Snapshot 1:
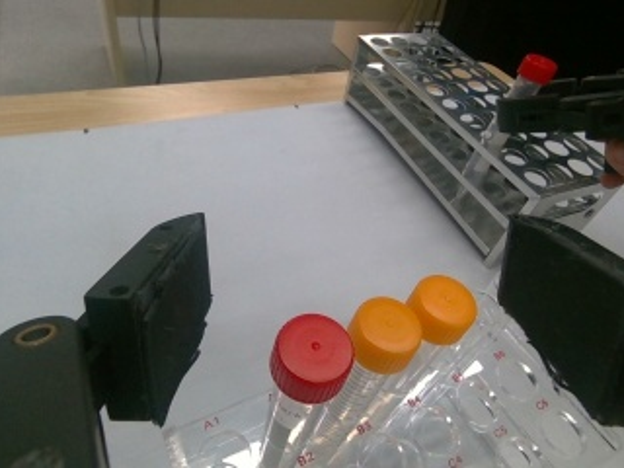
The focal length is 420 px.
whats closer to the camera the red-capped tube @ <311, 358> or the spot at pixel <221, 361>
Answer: The red-capped tube @ <311, 358>.
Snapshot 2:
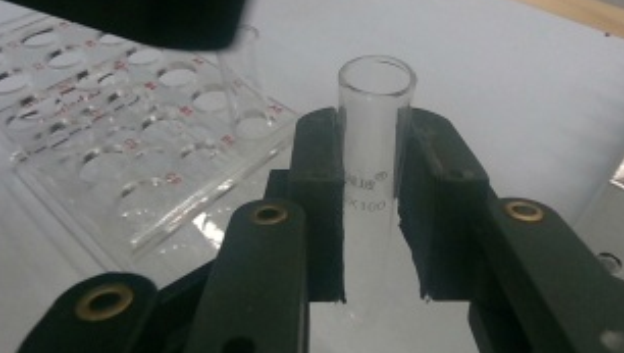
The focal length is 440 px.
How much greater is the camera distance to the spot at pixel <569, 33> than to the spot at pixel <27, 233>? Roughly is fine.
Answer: It's 4 inches deeper.
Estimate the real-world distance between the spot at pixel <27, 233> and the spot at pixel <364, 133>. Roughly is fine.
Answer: 8 inches or so.
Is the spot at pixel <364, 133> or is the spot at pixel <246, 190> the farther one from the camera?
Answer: The spot at pixel <246, 190> sits farther back.
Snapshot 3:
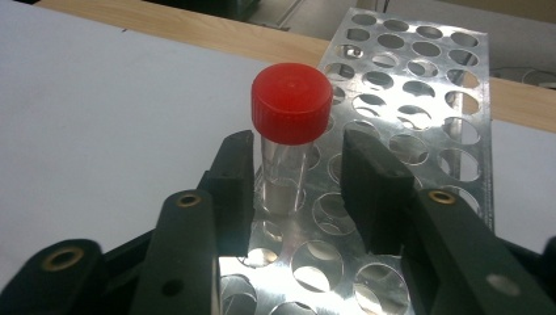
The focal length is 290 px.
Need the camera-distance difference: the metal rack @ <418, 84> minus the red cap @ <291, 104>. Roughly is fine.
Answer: 4 inches behind.
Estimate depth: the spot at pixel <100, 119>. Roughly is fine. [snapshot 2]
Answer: It's about 7 inches away.
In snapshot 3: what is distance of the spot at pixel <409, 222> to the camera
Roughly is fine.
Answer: Somewhere near 3 inches.
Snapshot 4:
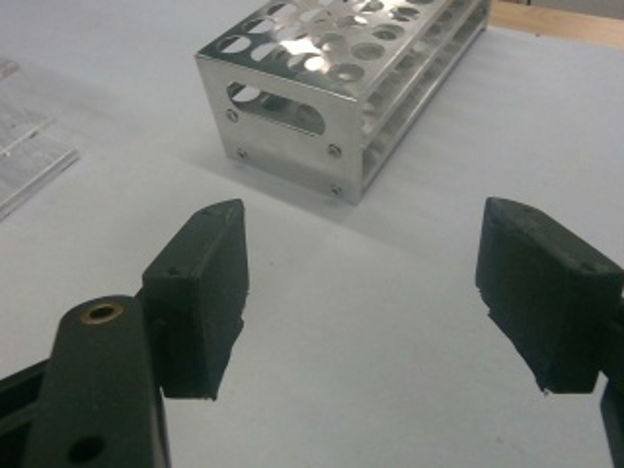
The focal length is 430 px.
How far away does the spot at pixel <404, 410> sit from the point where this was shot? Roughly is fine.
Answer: Roughly 7 inches.
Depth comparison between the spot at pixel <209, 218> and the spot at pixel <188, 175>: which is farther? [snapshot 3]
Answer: Farther: the spot at pixel <188, 175>
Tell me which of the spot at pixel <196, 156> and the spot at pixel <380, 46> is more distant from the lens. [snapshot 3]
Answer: The spot at pixel <196, 156> is deeper.
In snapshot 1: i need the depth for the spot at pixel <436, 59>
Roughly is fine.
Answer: It's roughly 16 inches from the lens.
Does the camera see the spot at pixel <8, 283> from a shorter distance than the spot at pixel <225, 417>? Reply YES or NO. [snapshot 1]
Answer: NO
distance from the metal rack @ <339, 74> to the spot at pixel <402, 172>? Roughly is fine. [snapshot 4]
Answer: approx 3 inches
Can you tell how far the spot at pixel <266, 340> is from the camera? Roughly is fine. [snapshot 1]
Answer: The depth is 10 inches.
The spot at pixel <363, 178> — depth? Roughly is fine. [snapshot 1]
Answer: Maybe 15 inches.
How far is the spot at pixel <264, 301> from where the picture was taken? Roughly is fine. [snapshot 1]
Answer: 11 inches or so.
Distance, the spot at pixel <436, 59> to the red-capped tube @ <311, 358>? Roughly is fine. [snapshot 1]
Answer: Around 15 inches, point to point.
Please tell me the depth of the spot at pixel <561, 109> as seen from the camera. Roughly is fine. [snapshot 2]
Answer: Looks like 11 inches.
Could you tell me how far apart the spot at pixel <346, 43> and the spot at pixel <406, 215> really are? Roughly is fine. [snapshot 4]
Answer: 4 inches
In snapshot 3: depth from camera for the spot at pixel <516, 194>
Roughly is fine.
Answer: The camera is 8 inches from the spot at pixel <516, 194>.
